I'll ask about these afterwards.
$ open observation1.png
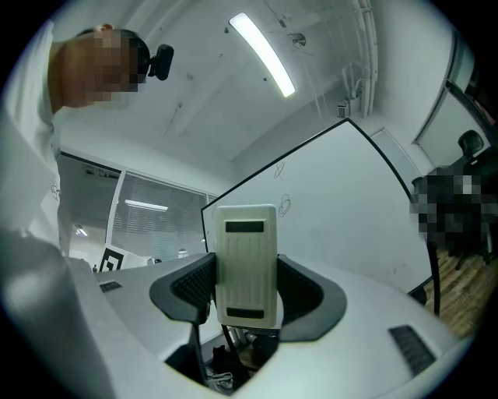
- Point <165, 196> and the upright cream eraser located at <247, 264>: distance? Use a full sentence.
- A string stretched from point <165, 196> to the upright cream eraser located at <247, 264> would measure 170 cm.
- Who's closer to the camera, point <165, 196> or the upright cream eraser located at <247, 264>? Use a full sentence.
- Between point <165, 196> and the upright cream eraser located at <247, 264>, the one more in the foreground is the upright cream eraser located at <247, 264>.
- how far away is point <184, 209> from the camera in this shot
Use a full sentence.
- In camera coordinates, point <184, 209> has a depth of 154 cm.
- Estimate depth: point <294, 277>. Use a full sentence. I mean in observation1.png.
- Relative to the camera, point <294, 277> sits at a depth of 7 cm.
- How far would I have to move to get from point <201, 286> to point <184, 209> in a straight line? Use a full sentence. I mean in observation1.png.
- The estimated distance from point <184, 209> to point <201, 286> is 172 cm.
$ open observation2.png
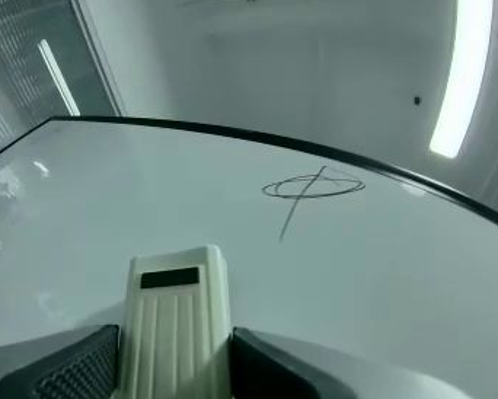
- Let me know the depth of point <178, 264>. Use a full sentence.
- In this image, the depth of point <178, 264> is roughly 10 cm.
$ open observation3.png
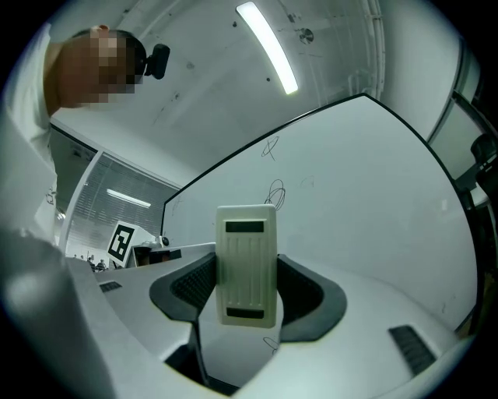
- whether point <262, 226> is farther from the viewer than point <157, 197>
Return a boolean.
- False
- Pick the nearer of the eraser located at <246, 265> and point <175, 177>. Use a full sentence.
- Of the eraser located at <246, 265> and point <175, 177>, the one in front from the camera's view is the eraser located at <246, 265>.
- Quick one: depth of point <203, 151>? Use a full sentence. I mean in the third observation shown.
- Measured from the camera, point <203, 151> is 235 cm away.
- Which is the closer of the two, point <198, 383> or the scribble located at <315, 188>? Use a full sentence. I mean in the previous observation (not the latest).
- From the camera's viewpoint, the closer of point <198, 383> and the scribble located at <315, 188> is point <198, 383>.
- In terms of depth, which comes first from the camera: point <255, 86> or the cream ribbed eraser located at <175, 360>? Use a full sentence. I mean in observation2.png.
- Between the cream ribbed eraser located at <175, 360> and point <255, 86>, the nearer to the camera turns out to be the cream ribbed eraser located at <175, 360>.
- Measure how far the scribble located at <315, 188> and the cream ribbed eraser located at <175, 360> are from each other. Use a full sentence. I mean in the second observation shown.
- The distance of the scribble located at <315, 188> from the cream ribbed eraser located at <175, 360> is about 18 cm.
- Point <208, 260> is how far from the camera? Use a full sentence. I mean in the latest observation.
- The distance between the lens and point <208, 260> is 8 cm.
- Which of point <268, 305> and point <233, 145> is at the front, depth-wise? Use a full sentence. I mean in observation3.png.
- Weighing point <268, 305> against point <233, 145> for camera distance, the nearer is point <268, 305>.
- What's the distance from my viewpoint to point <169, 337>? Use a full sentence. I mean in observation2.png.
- Looking through the camera, point <169, 337> is about 8 cm away.
